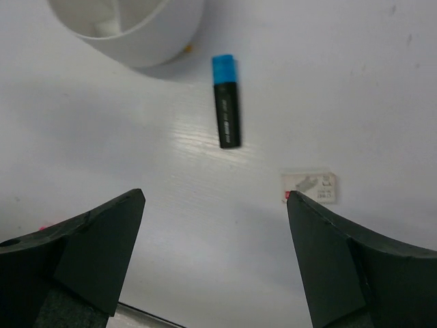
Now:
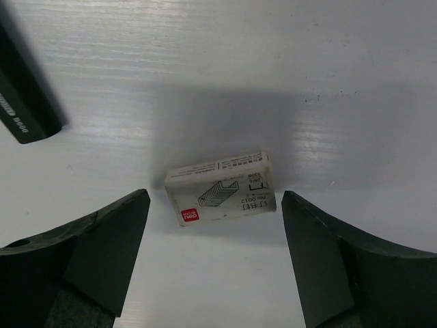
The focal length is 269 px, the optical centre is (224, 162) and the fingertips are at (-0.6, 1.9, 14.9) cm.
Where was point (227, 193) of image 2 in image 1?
[311, 185]
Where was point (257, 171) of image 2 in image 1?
[328, 175]
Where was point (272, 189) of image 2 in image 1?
[334, 187]
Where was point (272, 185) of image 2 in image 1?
[334, 184]
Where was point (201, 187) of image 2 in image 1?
[299, 178]
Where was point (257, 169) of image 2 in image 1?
[328, 175]
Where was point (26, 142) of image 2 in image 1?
[224, 147]
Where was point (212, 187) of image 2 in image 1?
[304, 179]
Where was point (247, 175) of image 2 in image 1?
[322, 176]
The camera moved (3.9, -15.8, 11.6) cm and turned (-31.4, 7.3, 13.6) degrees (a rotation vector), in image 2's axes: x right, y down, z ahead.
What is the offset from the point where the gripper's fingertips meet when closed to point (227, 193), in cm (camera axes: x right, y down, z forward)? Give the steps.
Match in image 1: (311, 185)
Lens distortion: small
With the camera's turn undone = (311, 185) rotated by (31.4, -7.3, -13.6) degrees = (267, 11)
Disparity in y = 11 − 193 = -182 px
Pixels from centre = 11 − 162 = -151 px
Depth = (focal length × move down − pixels from centre × move ahead) ÷ disparity = (269 × (-15.8) − (-151) × 11.6) ÷ (-182) = (-4250.2 − (-1751.6)) ÷ (-182) = -2498.6 ÷ (-182) = 13.7 cm
Right of the camera = (x − centre x) × depth ÷ focal length = (227 − 224) × 13.7 ÷ 269 = 0.2 cm
Down from the camera = (y − centre y) × depth ÷ focal length = (193 − 162) × 13.7 ÷ 269 = 1.6 cm
From the fingertips = (right, down, depth) − fingertips = (0.2, 1.6, 13.7) − (-0.6, 1.9, 14.9) = (0.8, -0.3, -1.2) cm
Between the fingers? maybe
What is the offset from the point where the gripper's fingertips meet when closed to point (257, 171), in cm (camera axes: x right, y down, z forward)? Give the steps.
Match in image 1: (328, 175)
Lens distortion: small
With the camera's turn undone = (328, 175) rotated by (31.4, -7.3, -13.6) degrees = (284, -6)
Disparity in y = -6 − 171 = -177 px
Pixels from centre = -6 − 162 = -168 px
Depth = (focal length × move down − pixels from centre × move ahead) ÷ disparity = (269 × (-15.8) − (-168) × 11.6) ÷ (-177) = (-4250.2 − (-1948.8)) ÷ (-177) = -2301.4 ÷ (-177) = 13.0 cm
Right of the camera = (x − centre x) × depth ÷ focal length = (257 − 224) × 13.0 ÷ 269 = 1.6 cm
Down from the camera = (y − centre y) × depth ÷ focal length = (171 − 162) × 13.0 ÷ 269 = 0.4 cm
From the fingertips = (right, down, depth) − fingertips = (1.6, 0.4, 13.0) − (-0.6, 1.9, 14.9) = (2.2, -1.5, -1.9) cm
Between the fingers? no
